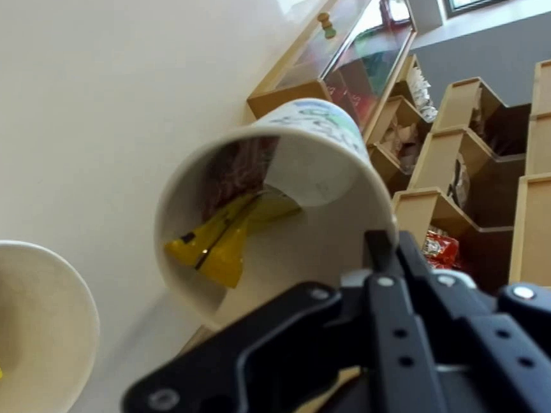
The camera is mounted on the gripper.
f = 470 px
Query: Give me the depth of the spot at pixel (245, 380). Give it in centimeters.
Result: Its depth is about 9.3 cm.
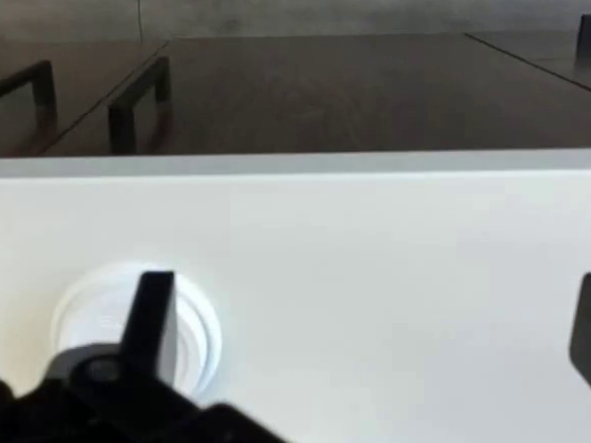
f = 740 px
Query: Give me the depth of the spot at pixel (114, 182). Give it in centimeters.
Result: Its depth is about 36.7 cm.
